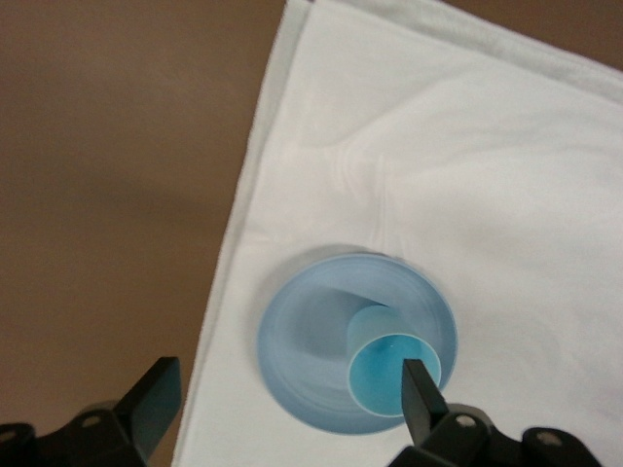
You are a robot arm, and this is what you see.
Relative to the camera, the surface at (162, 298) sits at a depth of 38 cm.
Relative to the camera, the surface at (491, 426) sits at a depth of 11 cm.
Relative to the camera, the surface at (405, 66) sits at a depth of 33 cm.
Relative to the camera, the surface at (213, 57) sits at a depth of 33 cm.
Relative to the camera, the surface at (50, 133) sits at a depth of 35 cm.
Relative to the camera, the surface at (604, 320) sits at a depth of 38 cm.
